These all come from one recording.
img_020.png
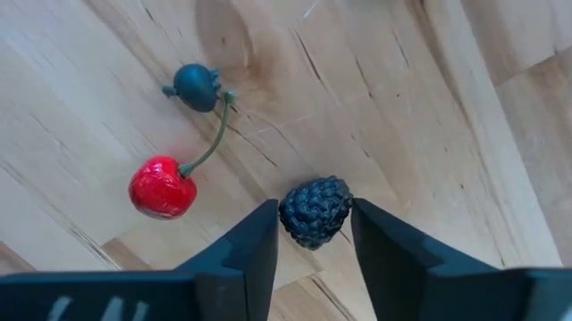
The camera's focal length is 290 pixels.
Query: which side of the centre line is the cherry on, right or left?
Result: left
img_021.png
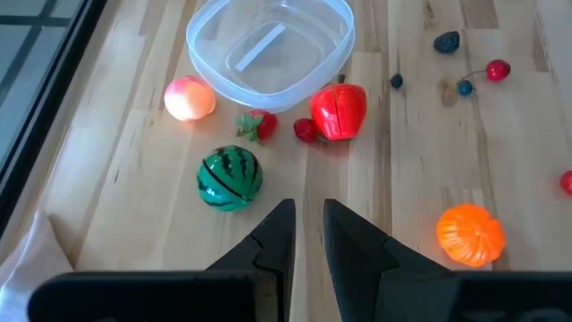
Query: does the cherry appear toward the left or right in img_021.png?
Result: right
